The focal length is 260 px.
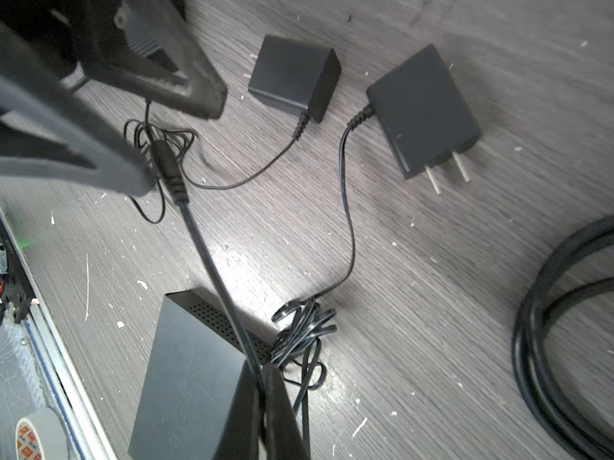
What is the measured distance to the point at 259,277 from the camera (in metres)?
0.197

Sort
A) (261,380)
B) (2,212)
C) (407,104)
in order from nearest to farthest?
(261,380) < (407,104) < (2,212)

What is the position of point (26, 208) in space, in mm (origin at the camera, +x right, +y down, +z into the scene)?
(-432, -32, 341)

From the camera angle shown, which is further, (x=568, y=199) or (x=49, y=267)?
(x=49, y=267)

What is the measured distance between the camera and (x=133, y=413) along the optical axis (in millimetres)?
255

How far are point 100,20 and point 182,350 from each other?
0.199m

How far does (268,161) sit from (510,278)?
15.7 cm

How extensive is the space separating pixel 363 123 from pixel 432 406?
0.534ft

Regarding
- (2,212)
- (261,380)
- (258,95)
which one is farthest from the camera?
(2,212)

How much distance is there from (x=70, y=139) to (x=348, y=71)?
160 millimetres

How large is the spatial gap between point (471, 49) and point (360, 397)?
7.84 inches

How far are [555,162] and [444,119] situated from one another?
57 millimetres

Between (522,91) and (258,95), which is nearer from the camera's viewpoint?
(522,91)

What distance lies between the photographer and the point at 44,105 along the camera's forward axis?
55 millimetres

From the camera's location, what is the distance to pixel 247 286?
202 mm

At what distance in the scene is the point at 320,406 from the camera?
0.181m

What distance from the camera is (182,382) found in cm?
19.5

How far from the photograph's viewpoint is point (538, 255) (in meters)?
0.143

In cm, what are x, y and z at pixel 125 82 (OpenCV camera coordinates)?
(-8.2, -6.3, 10.7)

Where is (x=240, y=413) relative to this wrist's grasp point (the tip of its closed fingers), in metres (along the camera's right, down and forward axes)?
(-0.003, -0.006, -0.027)

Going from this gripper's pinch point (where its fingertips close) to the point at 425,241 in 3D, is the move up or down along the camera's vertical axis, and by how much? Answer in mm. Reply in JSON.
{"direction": "up", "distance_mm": 45}

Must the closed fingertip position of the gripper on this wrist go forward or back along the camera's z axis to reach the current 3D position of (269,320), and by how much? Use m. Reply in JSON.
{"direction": "forward", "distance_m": 0.102}

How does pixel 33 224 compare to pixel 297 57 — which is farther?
pixel 33 224

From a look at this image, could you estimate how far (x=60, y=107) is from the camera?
0.057 m

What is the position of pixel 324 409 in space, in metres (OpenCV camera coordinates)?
(0.011, 0.116, 0.180)

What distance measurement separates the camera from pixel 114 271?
264 mm

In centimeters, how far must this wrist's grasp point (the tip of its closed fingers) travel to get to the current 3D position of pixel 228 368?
10.4
